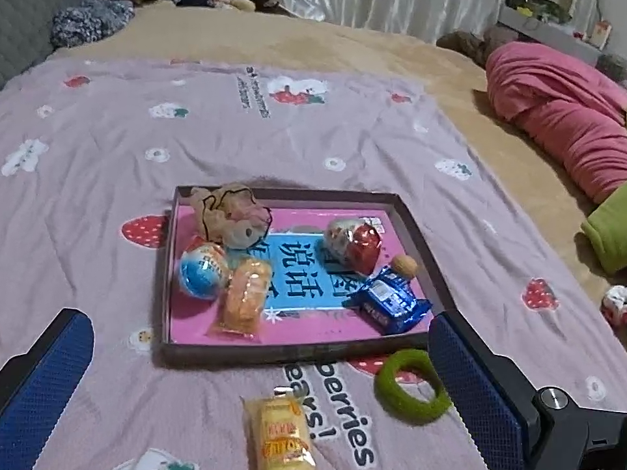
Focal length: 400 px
Suppose the walnut is dragged straight away from the blue egg @ (199, 269). Which way does it move in the camera's view, right or left?
Right.
Split the photo with one vertical cut so the walnut and the orange snack pack @ (248, 294) land in different parts: is the orange snack pack @ (248, 294) in the left or right part?
Left.
A robot computes the horizontal offset from the blue wrapper to the beige scrunchie in image pixels, with x increasing rightward. Is that offset negative or positive?
Negative.
A guess about which side of the blue wrapper the yellow snack pack @ (284, 447) is on turned out incorrect. Which side was guessed, left or right?
Right.
To slide the red-white packet @ (352, 242) away from the blue egg @ (199, 269), which way do I push it, right or left, from the camera's view?
Right.
Suppose the image is rotated 180 degrees. Which of the orange snack pack @ (248, 294) or the beige scrunchie would end up nearer the bottom edge?
The beige scrunchie.
